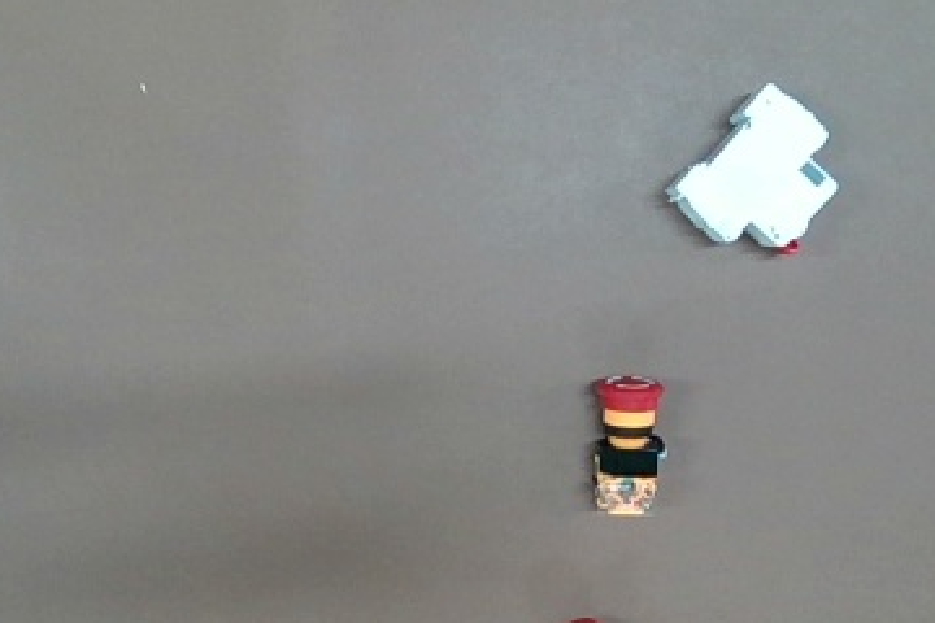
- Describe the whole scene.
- Two small electrical-looking parts lie apart on a plain grey-brown surface. One is a pale, blocky module with a red bit at its lower edge, and the other has a red mushroom-shaped cap, a yellow and black neck and a clear-looking base. A bit of something red peeks in at the bottom edge, and a tiny white speck is at the upper left.
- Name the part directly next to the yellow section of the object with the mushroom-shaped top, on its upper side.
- The red cap
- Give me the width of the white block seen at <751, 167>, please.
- 0.083 m
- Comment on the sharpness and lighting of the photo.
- The photo is slightly soft and grainy, with uneven lighting that leaves the pale object looking washed out.
